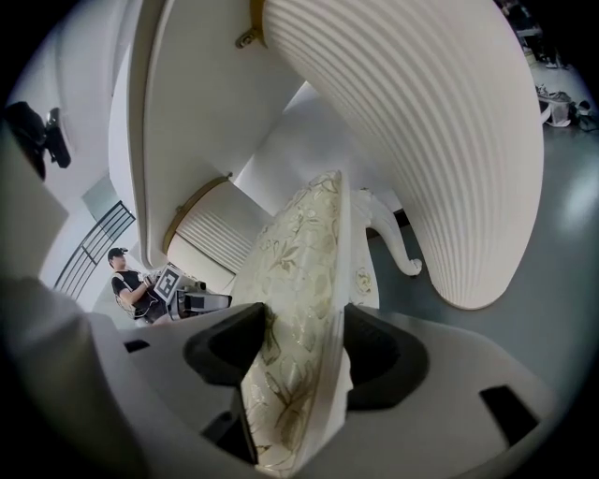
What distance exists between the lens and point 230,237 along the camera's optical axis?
393 mm

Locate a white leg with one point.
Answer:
(393, 239)

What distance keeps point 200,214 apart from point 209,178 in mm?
131

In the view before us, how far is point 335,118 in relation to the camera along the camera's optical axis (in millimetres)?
394

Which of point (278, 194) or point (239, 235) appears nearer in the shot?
point (239, 235)

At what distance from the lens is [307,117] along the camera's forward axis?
414mm

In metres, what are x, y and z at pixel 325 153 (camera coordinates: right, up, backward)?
(0.096, 0.318, -0.498)

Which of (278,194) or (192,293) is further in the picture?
(278,194)

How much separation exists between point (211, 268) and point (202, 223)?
13.7 centimetres

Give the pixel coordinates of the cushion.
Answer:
[299, 365]

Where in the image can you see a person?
(131, 281)

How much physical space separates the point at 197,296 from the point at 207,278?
0.191m

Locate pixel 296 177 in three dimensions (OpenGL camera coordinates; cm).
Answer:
(-1.9, 26.5, -60.9)

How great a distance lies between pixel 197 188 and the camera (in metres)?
0.371

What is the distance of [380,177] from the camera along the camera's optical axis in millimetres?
496

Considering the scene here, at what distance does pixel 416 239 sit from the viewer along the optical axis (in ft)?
1.683

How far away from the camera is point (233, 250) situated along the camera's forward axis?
1.286 ft

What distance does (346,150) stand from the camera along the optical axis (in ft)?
1.523

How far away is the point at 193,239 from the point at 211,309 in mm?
230

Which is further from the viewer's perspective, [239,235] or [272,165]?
[272,165]
